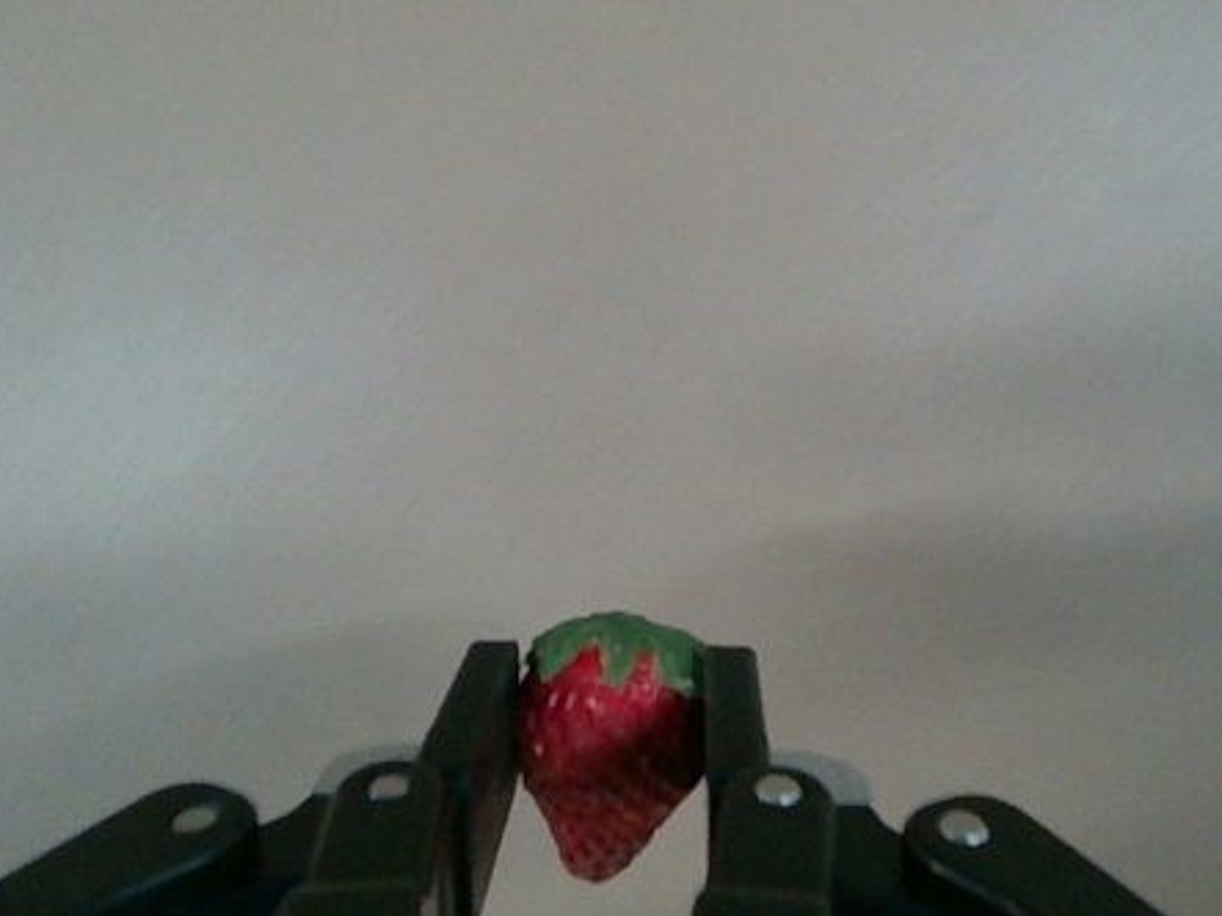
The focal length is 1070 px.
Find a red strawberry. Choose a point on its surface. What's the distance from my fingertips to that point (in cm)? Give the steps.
Where the fingertips would meet: at (609, 747), depth ≈ 16.4 cm
Red strawberry: at (608, 746), depth ≈ 14.0 cm
Forward = object depth − fingertip depth = 14.0 − 16.4 = -2.4 cm
Right of the fingertips ≈ 0.1 cm
Down from the fingertips ≈ -0.9 cm
Total distance = √(forward² + right² + down²) = √((-2.4)² + 0.1² + (-0.9)²) = 2.6 cm
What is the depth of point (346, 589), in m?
0.281
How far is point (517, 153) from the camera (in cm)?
28.4
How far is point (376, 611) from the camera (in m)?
0.281
